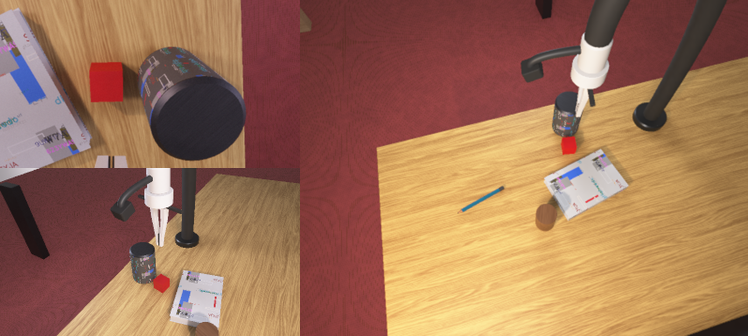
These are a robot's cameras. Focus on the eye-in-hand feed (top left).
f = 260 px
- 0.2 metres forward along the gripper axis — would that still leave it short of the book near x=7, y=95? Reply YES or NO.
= NO.
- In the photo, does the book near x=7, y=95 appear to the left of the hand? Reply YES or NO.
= YES.
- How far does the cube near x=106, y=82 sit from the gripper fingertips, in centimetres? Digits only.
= 11.8
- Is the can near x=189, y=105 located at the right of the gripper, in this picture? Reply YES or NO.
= YES.
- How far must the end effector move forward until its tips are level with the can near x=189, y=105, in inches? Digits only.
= 1.7
